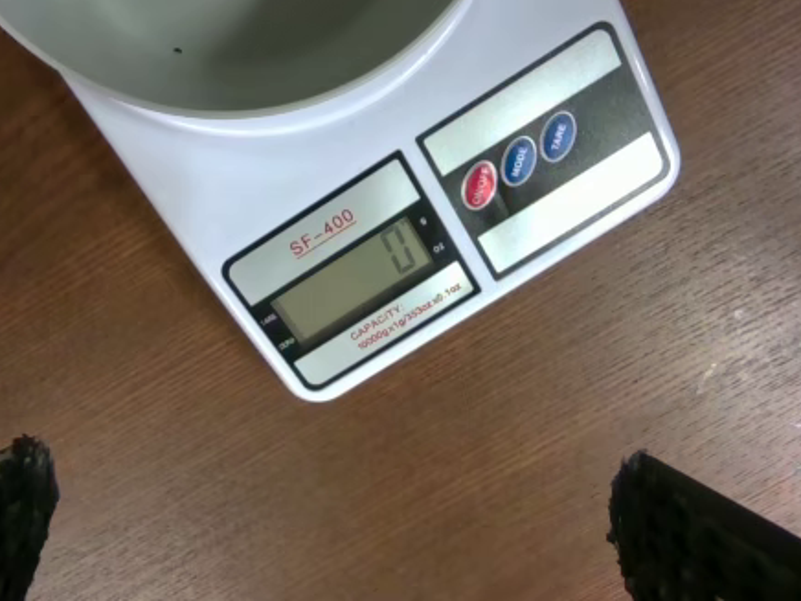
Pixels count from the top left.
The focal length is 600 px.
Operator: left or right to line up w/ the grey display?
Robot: right
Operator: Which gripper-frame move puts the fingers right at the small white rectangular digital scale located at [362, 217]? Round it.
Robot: right: 1 cm, up: 0 cm, forward: 11 cm
